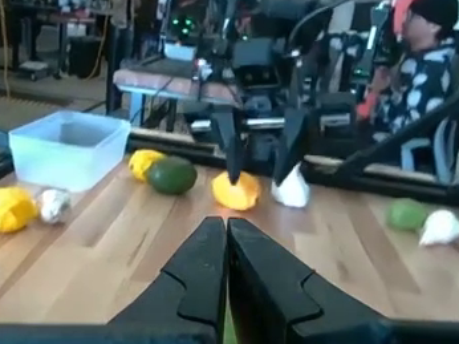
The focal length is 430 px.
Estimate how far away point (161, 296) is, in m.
0.065
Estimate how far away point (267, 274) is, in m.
0.073
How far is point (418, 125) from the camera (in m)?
0.694
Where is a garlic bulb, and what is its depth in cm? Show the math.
Pixel: (442, 227)
Edge pixels: (441, 210), (441, 243)
Span in the image = 243 - 210 = 33 px
True span ~ 4.4 cm
Depth = focal length * true span / span in the image = 430 * 4.4 / 33 = 57.3 cm
